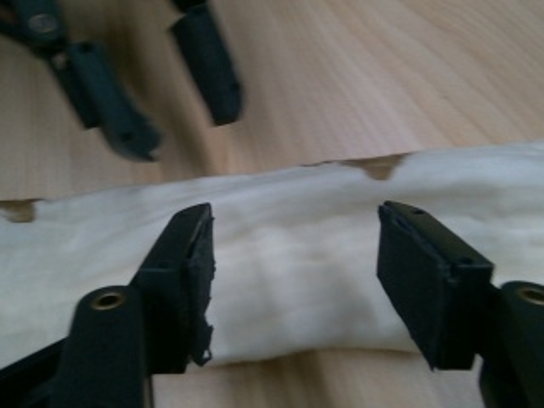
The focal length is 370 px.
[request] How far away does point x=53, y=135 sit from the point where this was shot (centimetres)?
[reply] ~17.4 centimetres
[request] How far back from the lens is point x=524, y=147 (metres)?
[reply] ~0.164 metres
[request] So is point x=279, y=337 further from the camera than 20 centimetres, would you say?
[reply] no
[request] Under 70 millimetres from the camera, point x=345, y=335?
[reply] no
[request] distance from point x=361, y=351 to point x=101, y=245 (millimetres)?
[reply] ~108 millimetres
